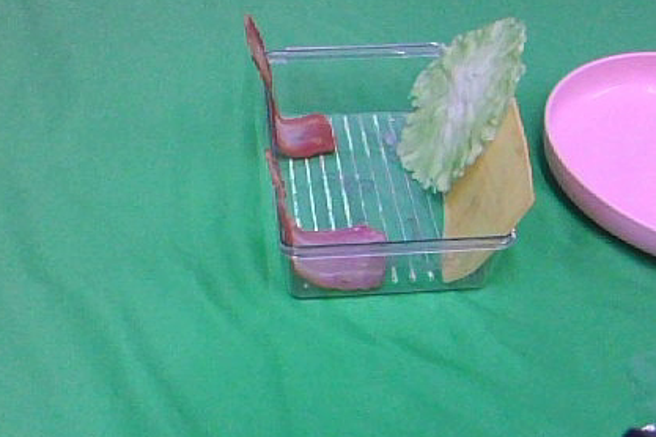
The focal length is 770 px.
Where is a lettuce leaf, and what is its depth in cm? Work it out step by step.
Location: (461, 91)
Endpoints: (420, 183), (494, 23)
Size in the image = sqrt((494 - 420)^2 + (183 - 23)^2) = 176 px
Actual size ≈ 11.2 cm
Distance = focal length * actual size / size in the image = 770 * 11.2 / 176 = 49.0 cm
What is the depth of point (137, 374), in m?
0.42
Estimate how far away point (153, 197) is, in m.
0.51
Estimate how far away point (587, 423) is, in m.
0.41
